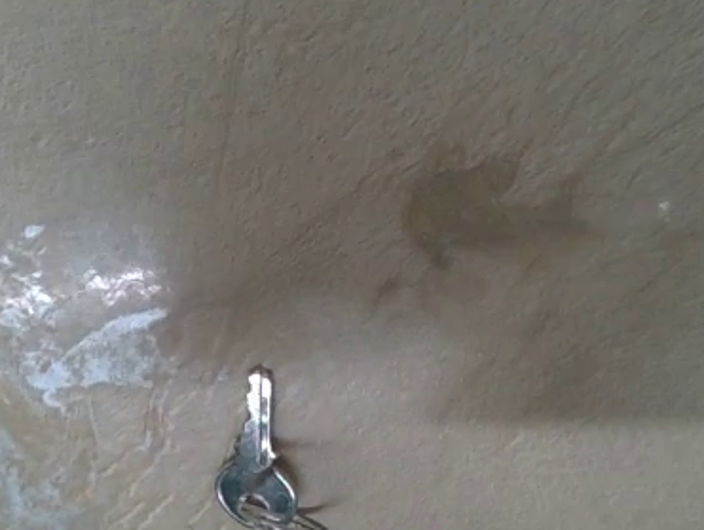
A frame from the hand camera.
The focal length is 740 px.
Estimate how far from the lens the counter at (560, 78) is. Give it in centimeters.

9.1 centimeters.

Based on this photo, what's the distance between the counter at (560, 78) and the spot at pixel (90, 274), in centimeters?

6.9 centimeters.

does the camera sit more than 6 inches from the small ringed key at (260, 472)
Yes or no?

No.

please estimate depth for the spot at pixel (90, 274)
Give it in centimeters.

10.6 centimeters.

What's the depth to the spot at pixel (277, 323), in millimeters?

108 millimeters.

